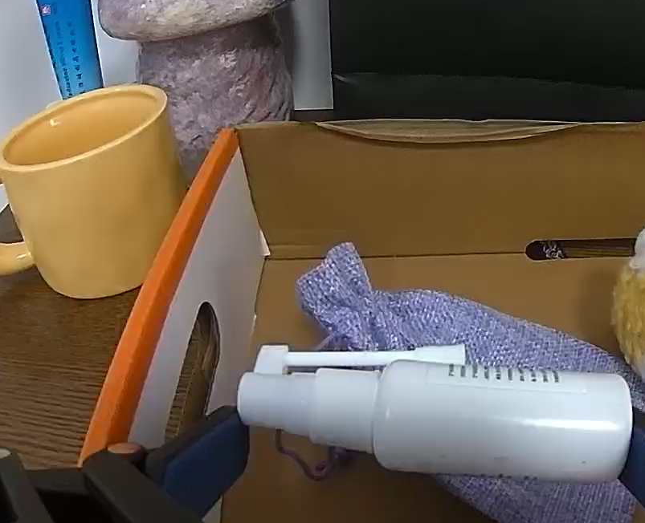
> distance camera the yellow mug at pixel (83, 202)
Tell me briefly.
Looking through the camera, the yellow mug at pixel (83, 202) is about 0.261 metres away.
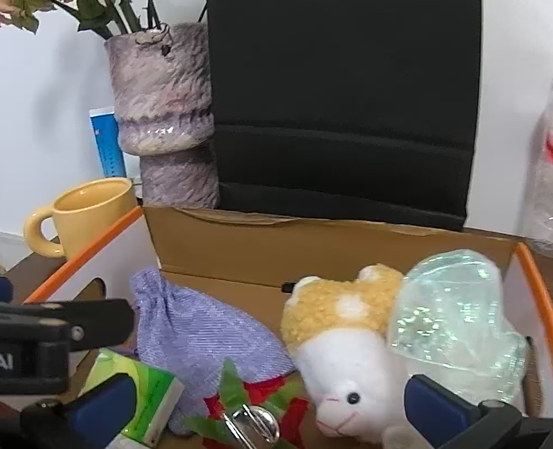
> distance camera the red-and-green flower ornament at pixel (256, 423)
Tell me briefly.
Looking through the camera, the red-and-green flower ornament at pixel (256, 423) is about 0.193 metres away.
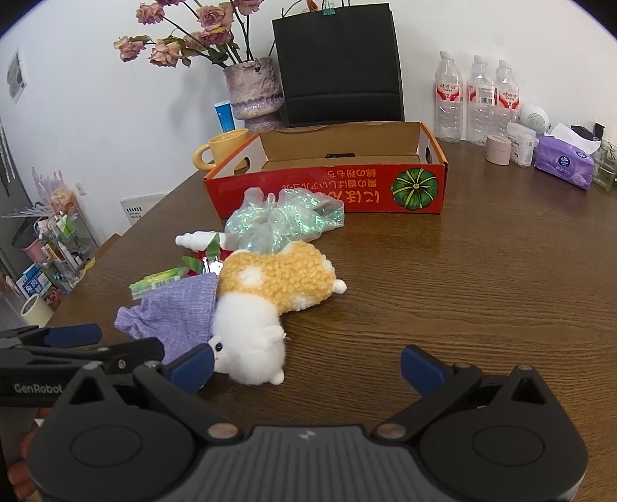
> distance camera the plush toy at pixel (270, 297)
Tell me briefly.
Looking through the camera, the plush toy at pixel (270, 297) is about 0.224 metres away.
